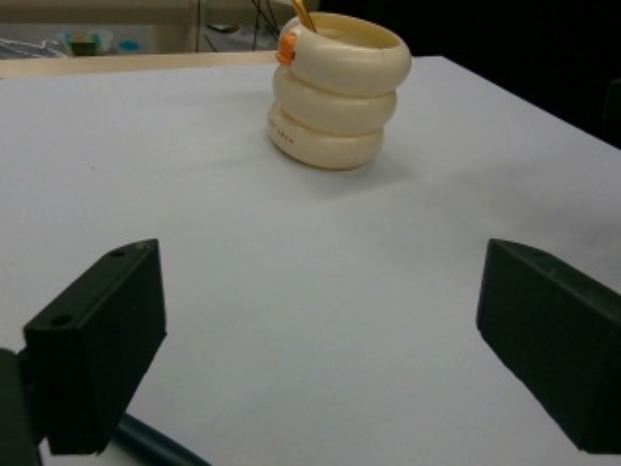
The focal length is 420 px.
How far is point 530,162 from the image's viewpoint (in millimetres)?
447

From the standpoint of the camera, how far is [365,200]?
1.091ft

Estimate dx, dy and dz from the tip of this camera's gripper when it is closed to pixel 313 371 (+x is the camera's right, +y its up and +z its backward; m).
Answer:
(-0.003, -0.062, -0.096)

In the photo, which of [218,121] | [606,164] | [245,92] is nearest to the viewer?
[218,121]

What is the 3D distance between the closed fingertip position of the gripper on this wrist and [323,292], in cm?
14.0

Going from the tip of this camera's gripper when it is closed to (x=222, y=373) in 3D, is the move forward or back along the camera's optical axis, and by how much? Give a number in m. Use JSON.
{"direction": "forward", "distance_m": 0.084}

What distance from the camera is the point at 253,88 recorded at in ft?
1.47

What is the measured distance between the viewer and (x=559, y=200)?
0.40 metres

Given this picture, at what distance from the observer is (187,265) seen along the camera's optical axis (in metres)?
0.24

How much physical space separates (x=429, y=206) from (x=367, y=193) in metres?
0.05

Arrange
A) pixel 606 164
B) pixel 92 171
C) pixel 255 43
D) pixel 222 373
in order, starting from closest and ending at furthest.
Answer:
pixel 222 373, pixel 92 171, pixel 606 164, pixel 255 43

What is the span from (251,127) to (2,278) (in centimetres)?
23.5

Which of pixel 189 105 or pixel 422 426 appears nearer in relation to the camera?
pixel 422 426

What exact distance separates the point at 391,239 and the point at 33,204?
0.23 m

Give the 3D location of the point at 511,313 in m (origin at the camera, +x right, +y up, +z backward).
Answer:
(0.043, -0.017, -0.092)

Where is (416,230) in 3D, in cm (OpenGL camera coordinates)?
(7.8, 0.2, -31.7)

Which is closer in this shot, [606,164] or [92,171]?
[92,171]

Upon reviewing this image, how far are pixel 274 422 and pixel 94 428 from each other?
13.2 cm

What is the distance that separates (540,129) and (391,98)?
0.30 metres

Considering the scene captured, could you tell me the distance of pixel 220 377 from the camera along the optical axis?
19.6 cm

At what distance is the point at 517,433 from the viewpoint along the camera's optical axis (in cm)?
21.0

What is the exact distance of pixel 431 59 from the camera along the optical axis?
662 mm

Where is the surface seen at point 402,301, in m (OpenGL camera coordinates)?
(0.056, -0.042, -0.259)

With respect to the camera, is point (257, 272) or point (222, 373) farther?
point (257, 272)

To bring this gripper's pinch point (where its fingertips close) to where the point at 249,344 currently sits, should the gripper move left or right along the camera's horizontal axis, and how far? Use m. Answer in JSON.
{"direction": "left", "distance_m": 0.035}

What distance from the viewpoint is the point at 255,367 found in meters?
0.20

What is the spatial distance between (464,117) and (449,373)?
0.36m
